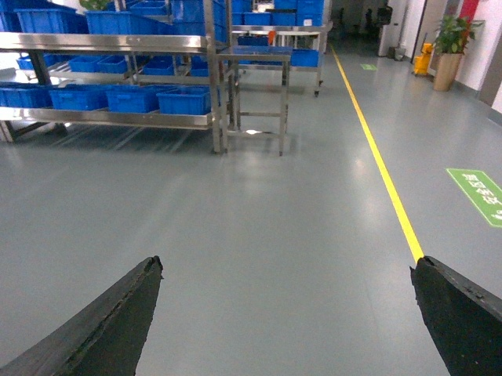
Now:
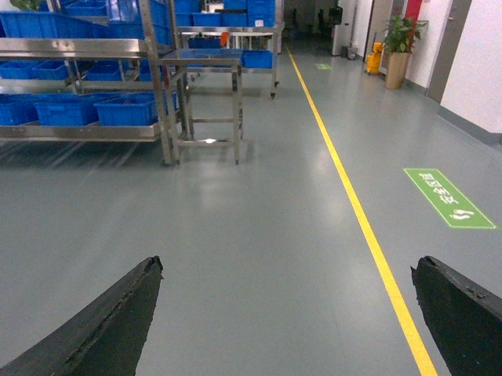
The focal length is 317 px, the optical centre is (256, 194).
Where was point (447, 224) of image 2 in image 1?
[488, 223]
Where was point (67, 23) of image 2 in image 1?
[139, 21]
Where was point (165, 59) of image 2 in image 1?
[221, 55]
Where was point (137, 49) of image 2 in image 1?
[199, 45]
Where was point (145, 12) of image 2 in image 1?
[208, 12]
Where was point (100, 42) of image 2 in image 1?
[166, 38]
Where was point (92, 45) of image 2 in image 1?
[160, 40]
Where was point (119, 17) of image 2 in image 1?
[183, 16]
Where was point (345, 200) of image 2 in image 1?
[385, 193]
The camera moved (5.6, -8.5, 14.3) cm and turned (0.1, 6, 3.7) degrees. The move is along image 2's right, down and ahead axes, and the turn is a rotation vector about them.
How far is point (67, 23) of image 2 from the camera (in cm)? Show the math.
In image 1: (139, 21)
Lens distortion: small
With the camera's turn undone = (139, 21) rotated by (-0.1, -6, -3.7) degrees = (88, 23)
Disparity in x = 88 - 67 = 21 px
Pixels from centre = 88 - 256 = -168 px
Depth = (focal length * move right - pixels from centre * move ahead) / disparity = (317 * 5.6 - (-168) * 14.3) / 21 = (1775.2 - (-2402.4)) / 21 = 4177.6 / 21 = 198.9 cm
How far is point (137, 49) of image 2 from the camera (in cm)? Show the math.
In image 1: (199, 45)
Lens distortion: small
With the camera's turn undone = (199, 45) rotated by (-0.1, -6, -3.7) degrees = (154, 47)
Disparity in x = 154 - 137 = 17 px
Pixels from centre = 154 - 256 = -102 px
Depth = (focal length * move right - pixels from centre * move ahead) / disparity = (317 * 5.6 - (-102) * 14.3) / 17 = (1775.2 - (-1458.6)) / 17 = 3233.8 / 17 = 190.2 cm
